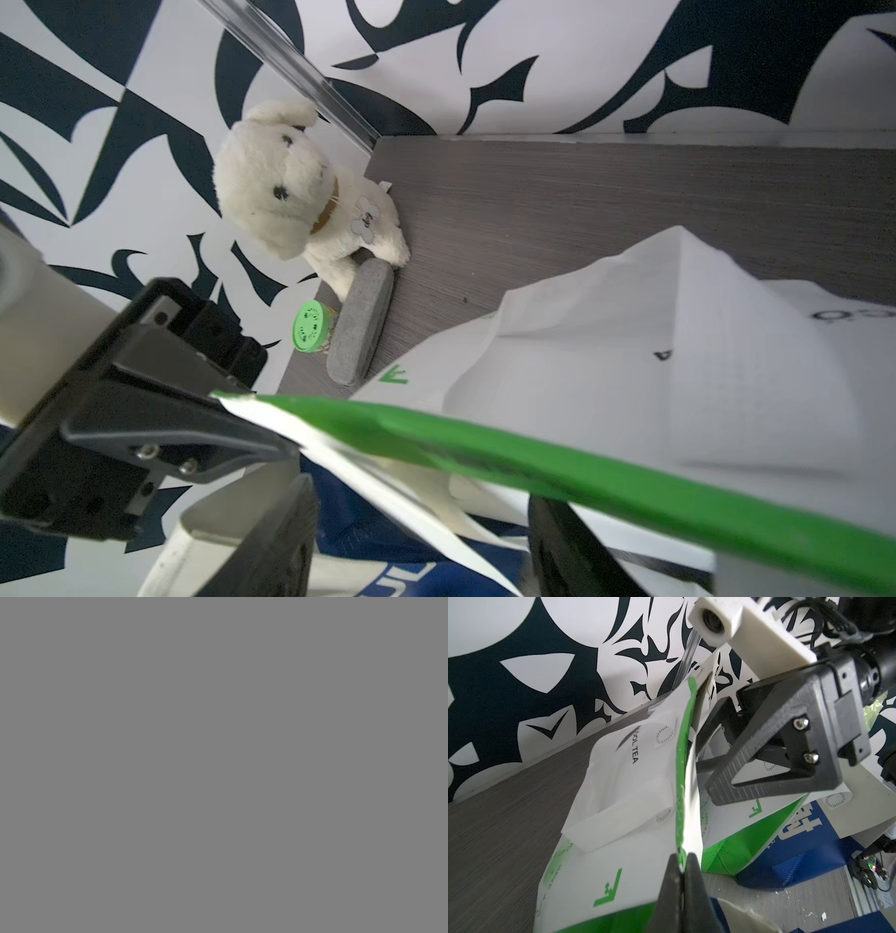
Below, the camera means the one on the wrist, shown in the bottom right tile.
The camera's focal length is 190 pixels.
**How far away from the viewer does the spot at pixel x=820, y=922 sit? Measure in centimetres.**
The camera is 36.0 cm from the spot at pixel x=820, y=922.

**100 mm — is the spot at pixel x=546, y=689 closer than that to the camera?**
No

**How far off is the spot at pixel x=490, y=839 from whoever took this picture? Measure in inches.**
10.6 in from the camera.

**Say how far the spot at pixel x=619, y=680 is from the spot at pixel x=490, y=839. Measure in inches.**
roughly 15.4 in

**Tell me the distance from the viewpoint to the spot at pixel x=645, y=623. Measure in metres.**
Close to 0.465 m.

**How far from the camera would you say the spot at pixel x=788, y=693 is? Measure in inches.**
Approximately 3.8 in.

